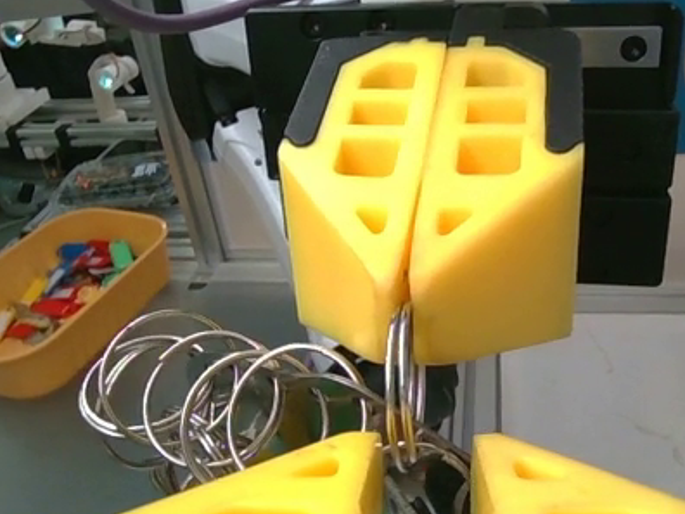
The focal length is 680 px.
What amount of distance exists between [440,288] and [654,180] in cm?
8.6

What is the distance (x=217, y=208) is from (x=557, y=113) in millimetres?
721

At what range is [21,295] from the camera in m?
0.792

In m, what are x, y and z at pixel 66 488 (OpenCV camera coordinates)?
(-0.224, 0.189, 0.592)

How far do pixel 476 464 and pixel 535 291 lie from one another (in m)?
0.029

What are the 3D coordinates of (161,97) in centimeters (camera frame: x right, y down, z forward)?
(-18.4, -16.5, 71.7)

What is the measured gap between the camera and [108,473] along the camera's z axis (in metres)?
0.599

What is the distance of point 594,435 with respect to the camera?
1.824 ft

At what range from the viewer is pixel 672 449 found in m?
0.533

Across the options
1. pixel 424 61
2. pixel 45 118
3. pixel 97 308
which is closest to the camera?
pixel 424 61

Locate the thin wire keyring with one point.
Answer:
(403, 385)

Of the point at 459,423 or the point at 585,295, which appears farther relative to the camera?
the point at 585,295

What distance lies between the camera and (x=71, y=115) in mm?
1233

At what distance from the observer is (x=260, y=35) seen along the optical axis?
0.515 ft

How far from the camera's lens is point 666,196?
0.150m

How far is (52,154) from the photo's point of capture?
121.3cm

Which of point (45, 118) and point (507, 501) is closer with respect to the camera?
point (507, 501)

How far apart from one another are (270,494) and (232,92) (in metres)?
0.409
